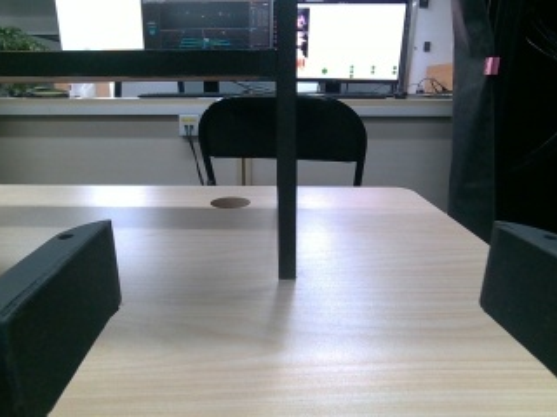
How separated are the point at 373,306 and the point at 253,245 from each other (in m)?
0.135

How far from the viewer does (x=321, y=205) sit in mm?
486

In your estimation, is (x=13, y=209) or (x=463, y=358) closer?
(x=463, y=358)

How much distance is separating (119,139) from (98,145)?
0.087 metres

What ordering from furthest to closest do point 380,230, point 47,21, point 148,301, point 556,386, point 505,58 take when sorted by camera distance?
point 47,21 > point 505,58 > point 380,230 > point 148,301 > point 556,386

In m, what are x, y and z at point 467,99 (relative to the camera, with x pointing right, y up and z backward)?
(0.622, 0.359, -1.271)

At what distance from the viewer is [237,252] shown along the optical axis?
343 mm

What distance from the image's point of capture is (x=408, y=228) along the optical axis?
41.3 centimetres

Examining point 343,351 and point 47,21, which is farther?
point 47,21

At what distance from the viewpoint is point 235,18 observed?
1.728 metres

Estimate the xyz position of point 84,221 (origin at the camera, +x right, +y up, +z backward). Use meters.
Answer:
(-0.218, -0.015, -0.414)

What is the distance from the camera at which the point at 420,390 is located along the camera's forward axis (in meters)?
0.189

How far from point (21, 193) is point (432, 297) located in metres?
0.534

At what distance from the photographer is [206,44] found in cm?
175.7

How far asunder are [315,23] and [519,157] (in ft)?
3.407

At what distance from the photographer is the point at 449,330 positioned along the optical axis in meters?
0.237

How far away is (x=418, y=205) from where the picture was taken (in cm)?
49.6

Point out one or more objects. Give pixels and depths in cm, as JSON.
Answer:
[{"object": "black chair", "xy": [244, 129], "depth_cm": 97.2}]
